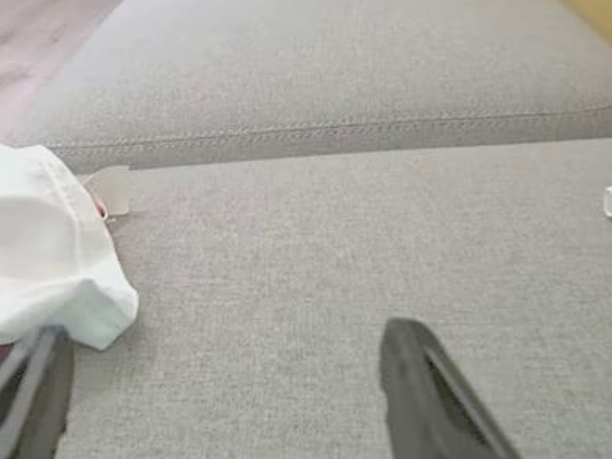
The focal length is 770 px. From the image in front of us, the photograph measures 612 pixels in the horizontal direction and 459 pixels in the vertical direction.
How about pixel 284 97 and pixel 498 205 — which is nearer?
pixel 498 205

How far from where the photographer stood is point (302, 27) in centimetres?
72.4

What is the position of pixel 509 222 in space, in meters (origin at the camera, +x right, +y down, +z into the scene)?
(0.086, -0.002, 0.343)

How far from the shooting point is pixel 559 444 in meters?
0.223

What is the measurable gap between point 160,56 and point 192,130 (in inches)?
4.92

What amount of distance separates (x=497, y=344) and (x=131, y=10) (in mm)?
790

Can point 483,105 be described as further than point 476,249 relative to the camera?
Yes

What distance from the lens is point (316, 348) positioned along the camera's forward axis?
262 millimetres

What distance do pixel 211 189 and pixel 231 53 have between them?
30.7 centimetres

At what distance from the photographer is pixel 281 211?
36.2 cm

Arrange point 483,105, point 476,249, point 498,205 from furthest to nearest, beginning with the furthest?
point 483,105 → point 498,205 → point 476,249

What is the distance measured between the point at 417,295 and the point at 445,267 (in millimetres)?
24

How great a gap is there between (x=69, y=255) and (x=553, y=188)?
22.7 centimetres

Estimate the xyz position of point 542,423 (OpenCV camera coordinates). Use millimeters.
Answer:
(68, 57, 230)

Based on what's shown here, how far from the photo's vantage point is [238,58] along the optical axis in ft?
2.197

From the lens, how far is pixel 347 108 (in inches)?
23.72

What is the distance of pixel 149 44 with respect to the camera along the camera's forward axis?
28.85 inches

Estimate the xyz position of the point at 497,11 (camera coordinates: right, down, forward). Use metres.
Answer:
(0.178, -0.204, 0.767)

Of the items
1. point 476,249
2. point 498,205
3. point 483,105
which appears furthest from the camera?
point 483,105

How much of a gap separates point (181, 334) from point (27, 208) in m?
0.072

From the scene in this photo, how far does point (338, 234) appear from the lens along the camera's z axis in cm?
33.6

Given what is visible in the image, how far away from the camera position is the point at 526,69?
0.636 metres
